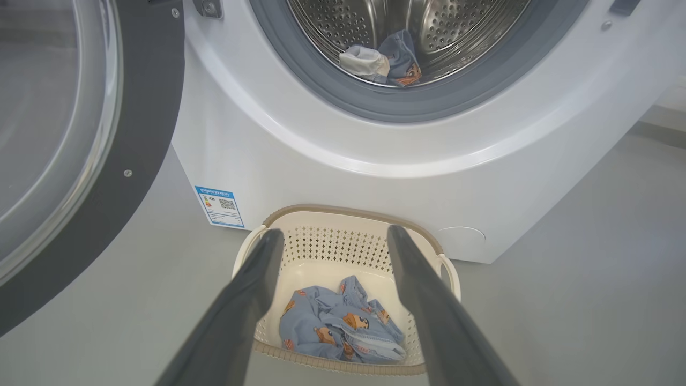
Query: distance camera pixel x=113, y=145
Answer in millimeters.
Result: approximately 193 mm
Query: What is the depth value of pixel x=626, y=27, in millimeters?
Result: approximately 216 mm
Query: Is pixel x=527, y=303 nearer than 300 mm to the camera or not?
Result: no
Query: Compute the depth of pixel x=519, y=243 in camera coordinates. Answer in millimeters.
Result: approximately 551 mm
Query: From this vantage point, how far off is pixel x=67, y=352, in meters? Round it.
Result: approximately 0.34 m
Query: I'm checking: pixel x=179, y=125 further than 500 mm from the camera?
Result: no
